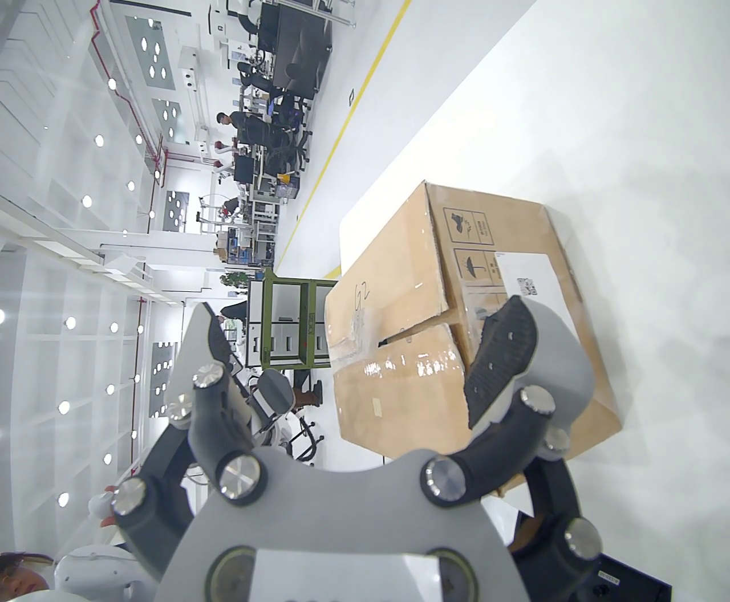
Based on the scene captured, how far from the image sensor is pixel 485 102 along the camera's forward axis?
362 millimetres

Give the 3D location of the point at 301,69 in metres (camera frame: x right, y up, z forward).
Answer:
(-0.636, 2.798, 3.303)

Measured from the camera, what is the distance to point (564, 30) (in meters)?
0.26

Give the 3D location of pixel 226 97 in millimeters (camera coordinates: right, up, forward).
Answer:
(-2239, 3453, 4691)

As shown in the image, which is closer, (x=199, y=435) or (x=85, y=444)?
(x=199, y=435)

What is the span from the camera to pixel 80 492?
12.695ft

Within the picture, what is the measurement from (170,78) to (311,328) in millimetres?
5496

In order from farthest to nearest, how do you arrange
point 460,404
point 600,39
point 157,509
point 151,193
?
point 151,193 > point 600,39 > point 460,404 > point 157,509

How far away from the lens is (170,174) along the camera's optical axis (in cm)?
535.4

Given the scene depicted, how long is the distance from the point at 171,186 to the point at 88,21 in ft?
8.86

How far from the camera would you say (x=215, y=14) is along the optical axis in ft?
10.96

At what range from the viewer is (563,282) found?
25.8 centimetres

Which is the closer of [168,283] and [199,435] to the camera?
[199,435]

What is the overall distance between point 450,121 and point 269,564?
531mm

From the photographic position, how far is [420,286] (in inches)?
9.12

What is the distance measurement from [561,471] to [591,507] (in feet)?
0.98

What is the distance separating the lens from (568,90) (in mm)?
260
